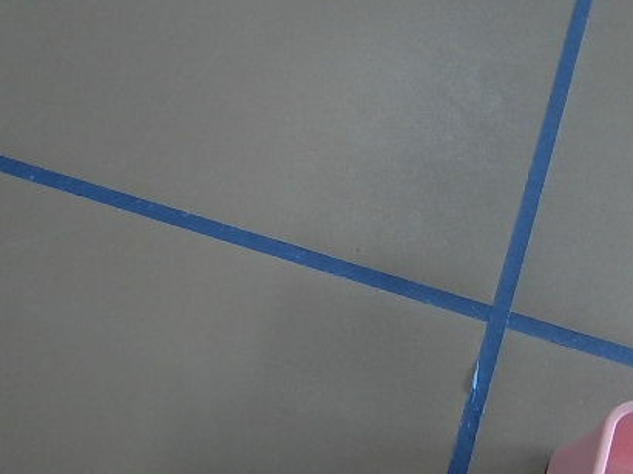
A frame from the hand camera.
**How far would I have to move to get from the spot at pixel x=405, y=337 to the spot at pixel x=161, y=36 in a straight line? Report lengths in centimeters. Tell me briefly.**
About 25.1 cm, straight-line.

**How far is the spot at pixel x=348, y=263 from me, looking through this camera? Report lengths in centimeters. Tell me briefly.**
It's about 41.6 cm away.

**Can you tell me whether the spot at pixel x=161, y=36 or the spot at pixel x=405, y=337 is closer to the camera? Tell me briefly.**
The spot at pixel x=405, y=337 is nearer the lens.

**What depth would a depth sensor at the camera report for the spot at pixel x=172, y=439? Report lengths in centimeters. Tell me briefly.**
About 38.4 cm from the camera.

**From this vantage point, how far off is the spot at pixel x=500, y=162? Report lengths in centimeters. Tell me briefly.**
That's 43.5 cm.

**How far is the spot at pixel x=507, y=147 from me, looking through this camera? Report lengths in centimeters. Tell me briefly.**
Around 43.9 cm.

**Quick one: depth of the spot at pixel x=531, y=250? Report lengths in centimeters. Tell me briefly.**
Estimated at 41.5 cm.

